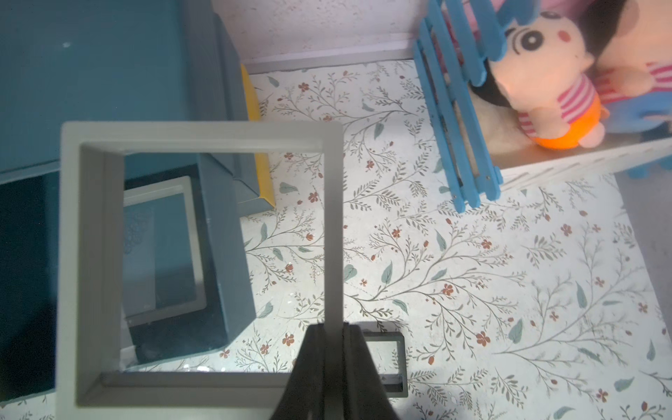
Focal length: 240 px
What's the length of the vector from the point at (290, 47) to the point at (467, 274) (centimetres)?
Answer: 48.5 cm.
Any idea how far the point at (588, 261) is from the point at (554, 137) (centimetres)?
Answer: 20.8 cm.
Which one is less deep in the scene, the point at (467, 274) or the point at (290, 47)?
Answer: The point at (467, 274).
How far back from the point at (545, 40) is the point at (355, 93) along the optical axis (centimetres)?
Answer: 16.6 cm.
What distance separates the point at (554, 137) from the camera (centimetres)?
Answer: 29.1 cm.
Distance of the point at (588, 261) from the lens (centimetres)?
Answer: 35.9 cm.
